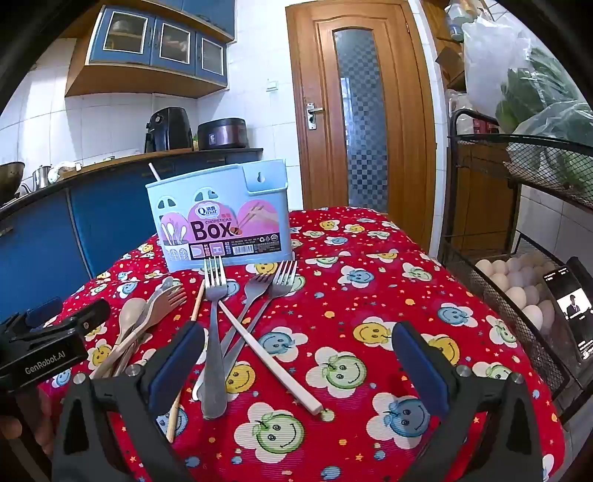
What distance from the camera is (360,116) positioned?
1146 mm

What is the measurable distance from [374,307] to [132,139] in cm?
145.9

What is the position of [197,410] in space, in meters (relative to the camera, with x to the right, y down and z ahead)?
(-0.064, 0.098, 0.112)

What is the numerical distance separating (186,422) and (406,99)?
156.6 cm

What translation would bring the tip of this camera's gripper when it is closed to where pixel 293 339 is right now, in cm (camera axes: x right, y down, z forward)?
(-0.4, 2.7, 3.9)

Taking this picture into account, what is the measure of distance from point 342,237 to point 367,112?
117.2 cm

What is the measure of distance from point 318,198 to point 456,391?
4.769ft

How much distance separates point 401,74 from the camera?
93.3cm

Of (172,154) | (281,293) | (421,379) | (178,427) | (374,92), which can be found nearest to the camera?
(421,379)

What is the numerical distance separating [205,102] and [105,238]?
4.633ft

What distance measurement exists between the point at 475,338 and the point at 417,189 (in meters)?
1.348

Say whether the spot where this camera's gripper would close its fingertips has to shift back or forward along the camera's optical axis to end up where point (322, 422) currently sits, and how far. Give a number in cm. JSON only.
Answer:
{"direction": "back", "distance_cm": 2.6}

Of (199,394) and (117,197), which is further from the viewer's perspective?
(117,197)

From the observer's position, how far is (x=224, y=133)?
1.142 meters

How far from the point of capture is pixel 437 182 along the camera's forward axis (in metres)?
1.162

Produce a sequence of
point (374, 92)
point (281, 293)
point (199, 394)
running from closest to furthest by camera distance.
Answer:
1. point (199, 394)
2. point (281, 293)
3. point (374, 92)

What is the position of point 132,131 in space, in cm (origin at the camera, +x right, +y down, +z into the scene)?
(-96.2, -73.7, 91.5)

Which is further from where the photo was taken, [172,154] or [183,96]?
[183,96]

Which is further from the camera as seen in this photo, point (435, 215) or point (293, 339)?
point (435, 215)

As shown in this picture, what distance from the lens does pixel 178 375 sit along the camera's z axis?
74 millimetres

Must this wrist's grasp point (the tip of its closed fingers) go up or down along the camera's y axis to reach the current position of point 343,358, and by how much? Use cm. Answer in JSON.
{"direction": "down", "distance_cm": 3.3}

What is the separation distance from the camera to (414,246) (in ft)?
1.028

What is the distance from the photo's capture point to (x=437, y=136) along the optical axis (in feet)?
3.414

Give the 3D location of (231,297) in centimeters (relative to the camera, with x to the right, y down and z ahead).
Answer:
(-7.0, 4.3, 23.5)

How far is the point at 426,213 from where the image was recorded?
4.152ft

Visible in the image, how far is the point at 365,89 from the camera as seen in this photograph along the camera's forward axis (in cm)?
105.6

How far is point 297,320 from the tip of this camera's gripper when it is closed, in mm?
63
